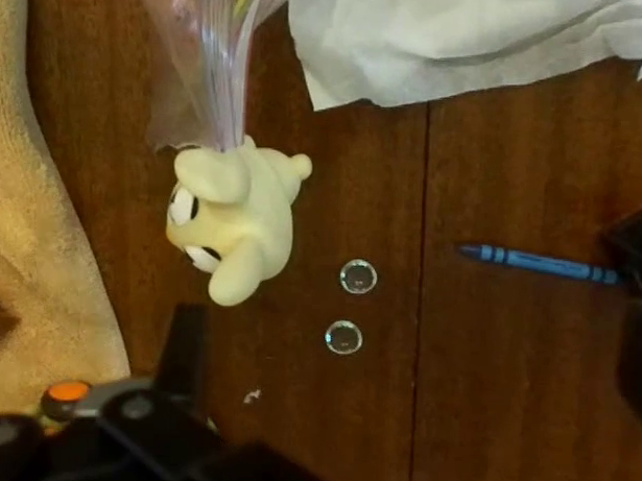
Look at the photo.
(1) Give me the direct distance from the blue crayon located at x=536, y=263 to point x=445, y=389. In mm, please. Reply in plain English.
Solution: I get 84 millimetres.
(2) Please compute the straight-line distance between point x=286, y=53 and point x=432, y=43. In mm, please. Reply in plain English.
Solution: The distance is about 70 millimetres.
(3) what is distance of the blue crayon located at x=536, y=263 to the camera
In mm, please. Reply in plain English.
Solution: Approximately 400 millimetres.
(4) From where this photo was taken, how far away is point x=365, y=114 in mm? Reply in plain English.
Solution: Around 379 millimetres.
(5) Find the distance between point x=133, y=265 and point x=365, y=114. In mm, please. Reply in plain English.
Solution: approx 143 millimetres
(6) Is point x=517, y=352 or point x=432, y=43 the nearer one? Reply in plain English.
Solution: Should be point x=432, y=43.
